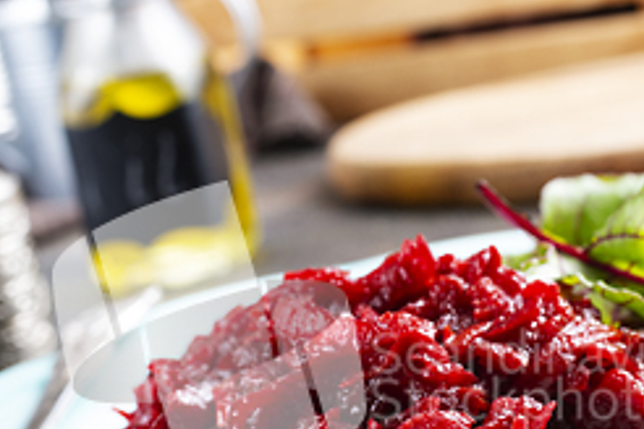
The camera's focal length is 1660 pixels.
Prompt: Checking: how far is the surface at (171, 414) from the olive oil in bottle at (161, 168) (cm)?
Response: 24.3

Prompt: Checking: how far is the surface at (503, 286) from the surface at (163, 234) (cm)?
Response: 25.4

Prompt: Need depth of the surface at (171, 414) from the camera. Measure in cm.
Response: 33.0

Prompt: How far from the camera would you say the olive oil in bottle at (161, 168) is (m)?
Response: 0.560

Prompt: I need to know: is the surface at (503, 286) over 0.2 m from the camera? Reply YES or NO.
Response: YES

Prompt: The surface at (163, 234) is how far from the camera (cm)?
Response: 57.2

